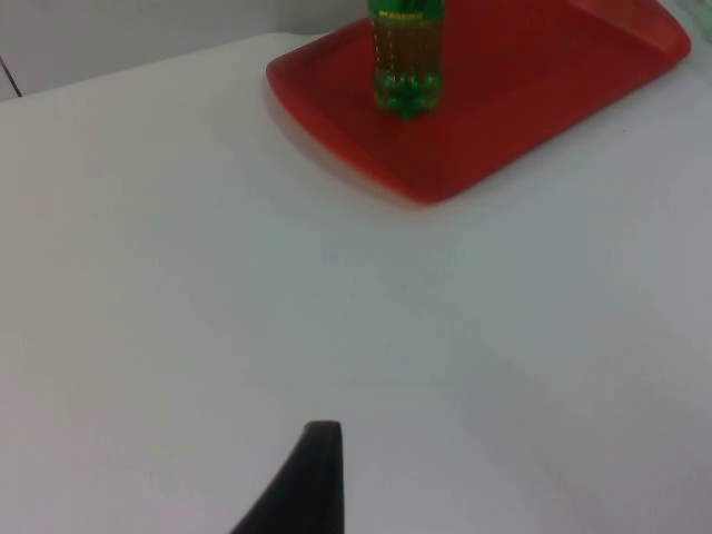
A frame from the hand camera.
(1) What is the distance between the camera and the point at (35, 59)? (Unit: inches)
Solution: about 27 inches
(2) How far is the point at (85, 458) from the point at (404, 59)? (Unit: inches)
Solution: about 16 inches
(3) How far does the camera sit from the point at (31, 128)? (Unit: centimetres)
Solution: about 66 centimetres
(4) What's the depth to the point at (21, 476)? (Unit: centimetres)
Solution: about 43 centimetres
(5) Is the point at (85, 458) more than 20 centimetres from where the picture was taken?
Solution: yes
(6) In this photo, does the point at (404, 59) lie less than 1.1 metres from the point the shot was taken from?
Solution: yes
